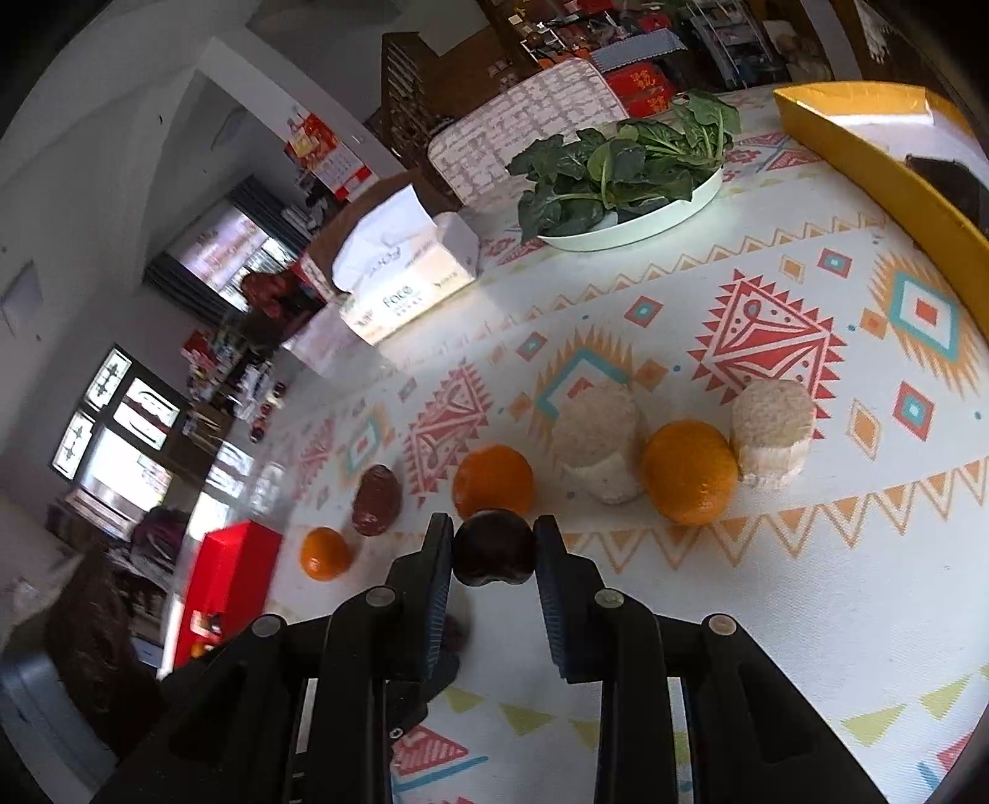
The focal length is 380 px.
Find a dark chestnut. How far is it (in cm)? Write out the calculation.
Location: (494, 547)
Edges: (492, 510), (496, 580)
Span in pixels = √((496 - 492)² + (580 - 510)²) = 70 px
Actual span ≈ 2.1 cm
Distance from the camera = focal length × actual span / span in pixels = 380 × 2.1 / 70 = 11.4 cm
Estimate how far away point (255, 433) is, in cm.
51.8
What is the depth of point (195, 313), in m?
4.084
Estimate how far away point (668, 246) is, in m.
0.191
